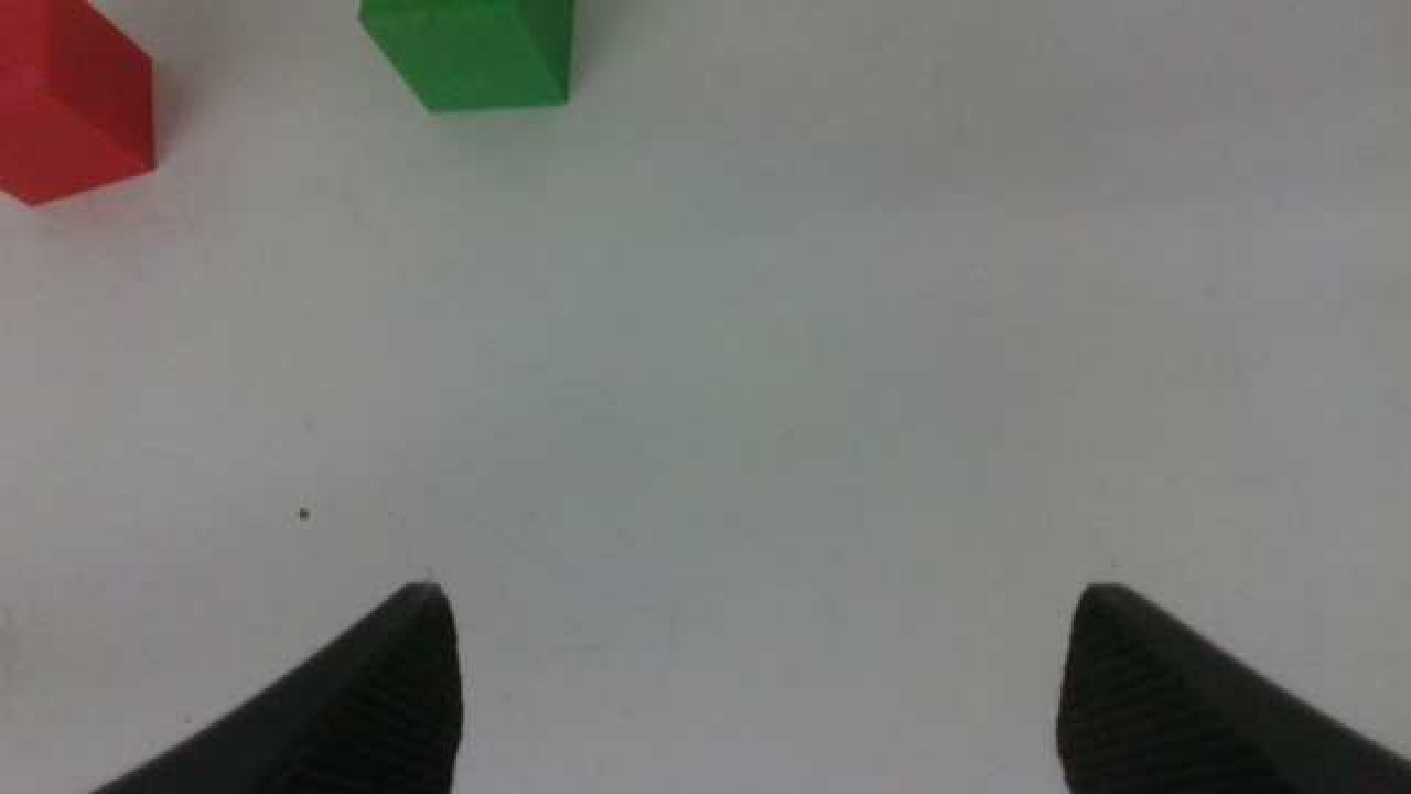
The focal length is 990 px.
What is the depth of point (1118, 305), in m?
0.292
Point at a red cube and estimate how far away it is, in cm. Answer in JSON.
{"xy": [71, 100], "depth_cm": 33.1}
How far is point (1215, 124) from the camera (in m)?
0.304
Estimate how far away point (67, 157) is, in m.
0.354
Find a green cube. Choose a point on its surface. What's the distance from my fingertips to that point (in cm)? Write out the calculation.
Where the fingertips would meet: at (752, 671), depth ≈ 11.9 cm
Green cube: at (468, 51), depth ≈ 32.1 cm
Ahead = object depth − fingertip depth = 32.1 − 11.9 = 20.2 cm
Right of the fingertips ≈ -7.9 cm
Down from the fingertips ≈ -14.4 cm
Straight-line distance = √(ahead² + right² + down²) = √(20.2² + (-7.9)² + (-14.4)²) = 26.0 cm
